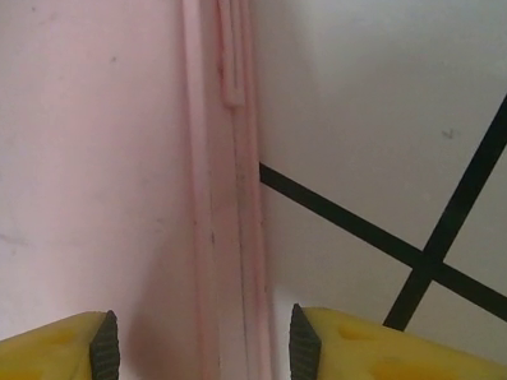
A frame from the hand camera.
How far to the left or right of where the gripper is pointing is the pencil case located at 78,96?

My estimate is 27 mm left.

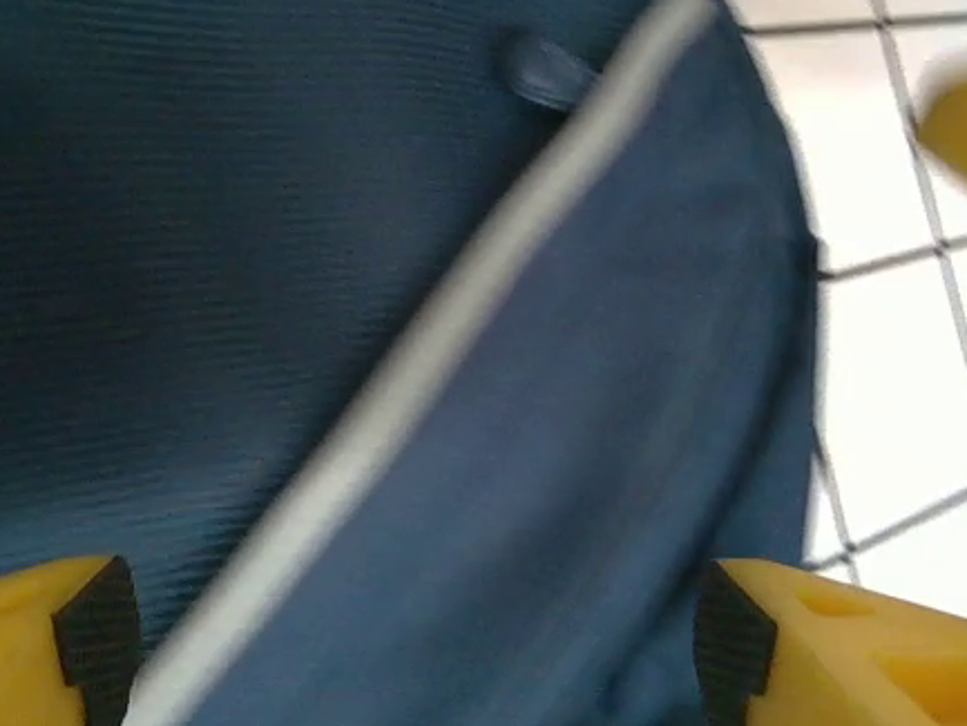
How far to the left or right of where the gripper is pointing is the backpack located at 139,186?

My estimate is 45 mm left.

